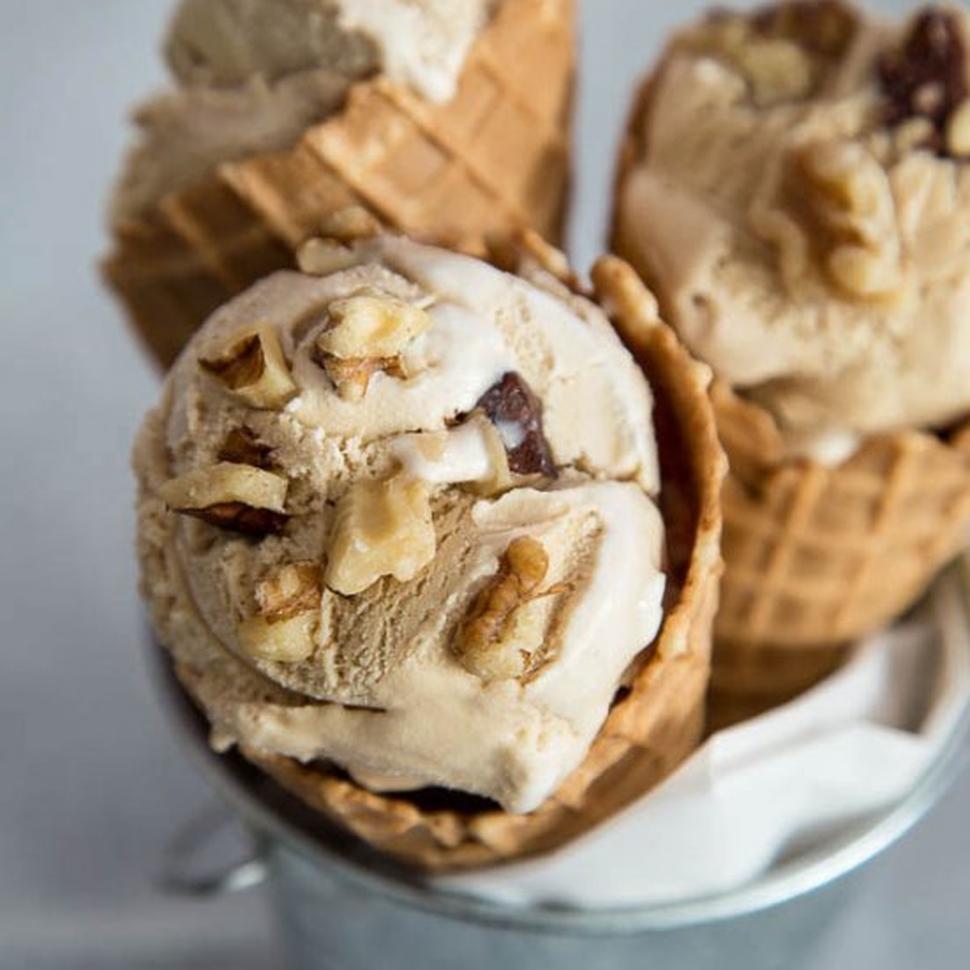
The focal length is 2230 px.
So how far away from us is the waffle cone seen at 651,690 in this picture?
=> 24.8 centimeters
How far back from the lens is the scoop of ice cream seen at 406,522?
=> 23.0 centimeters
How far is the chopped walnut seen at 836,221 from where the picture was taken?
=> 26.3 centimeters
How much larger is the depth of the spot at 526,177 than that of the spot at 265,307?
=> 4.2 centimeters
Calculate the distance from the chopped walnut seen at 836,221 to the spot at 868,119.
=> 2.2 centimeters
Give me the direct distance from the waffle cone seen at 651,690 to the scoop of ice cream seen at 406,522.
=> 3.7 centimeters
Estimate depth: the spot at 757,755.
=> 29.0 centimeters
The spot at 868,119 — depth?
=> 27.8 centimeters
